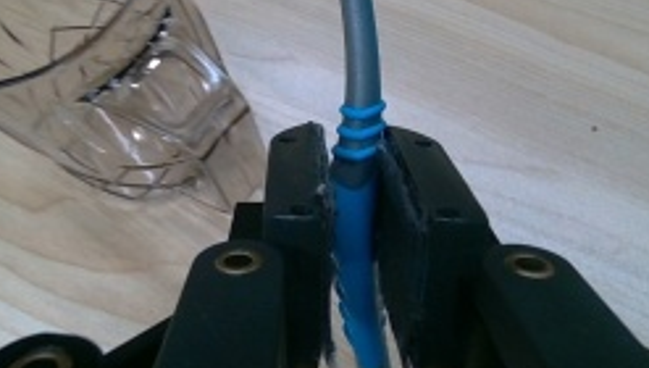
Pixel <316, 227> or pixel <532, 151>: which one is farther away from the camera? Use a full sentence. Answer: Of pixel <316, 227> and pixel <532, 151>, the more remote from the camera is pixel <532, 151>.
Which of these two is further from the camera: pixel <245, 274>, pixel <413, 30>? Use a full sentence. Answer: Looking at pixel <245, 274> and pixel <413, 30>, the one further back is pixel <413, 30>.
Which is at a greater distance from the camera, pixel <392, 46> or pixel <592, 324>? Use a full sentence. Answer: Of the two, pixel <392, 46> and pixel <592, 324>, the farther is pixel <392, 46>.
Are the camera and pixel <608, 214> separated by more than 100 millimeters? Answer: yes
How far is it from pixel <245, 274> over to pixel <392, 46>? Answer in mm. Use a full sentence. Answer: distance from pixel <245, 274> to pixel <392, 46> is roughly 184 millimeters
